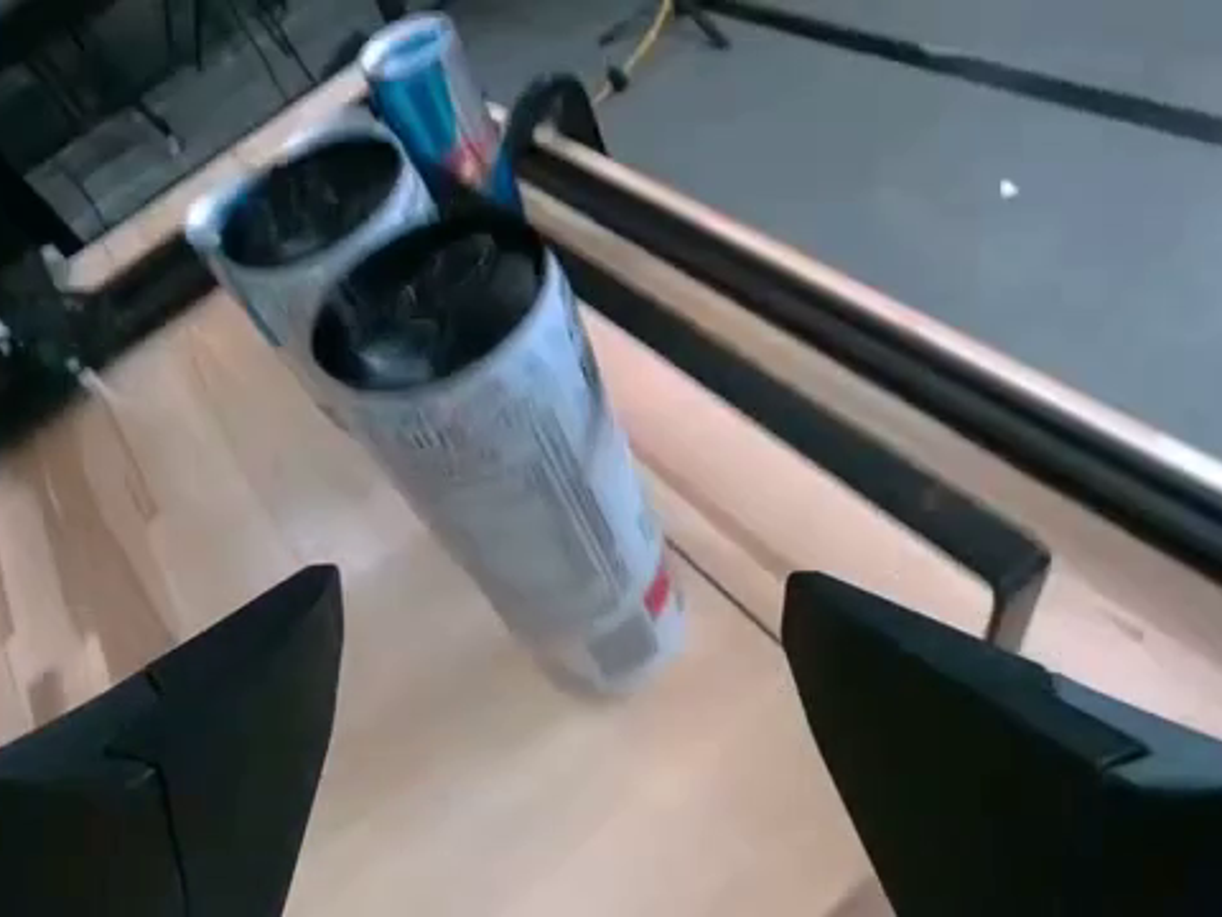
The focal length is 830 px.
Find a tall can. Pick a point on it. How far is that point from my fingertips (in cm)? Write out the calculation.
Where the fingertips would meet: at (587, 600), depth ≈ 10.9 cm
Tall can: at (306, 212), depth ≈ 22.0 cm
Forward = object depth - fingertip depth = 22.0 - 10.9 = 11.1 cm
Right of the fingertips ≈ -6.4 cm
Down from the fingertips ≈ -8.4 cm
Straight-line distance = sqrt(forward^2 + right^2 + down^2) = sqrt(11.1^2 + (-6.4)^2 + (-8.4)^2) = 15.3 cm
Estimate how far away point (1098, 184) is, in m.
1.445
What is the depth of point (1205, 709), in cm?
25.8
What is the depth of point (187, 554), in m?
0.452
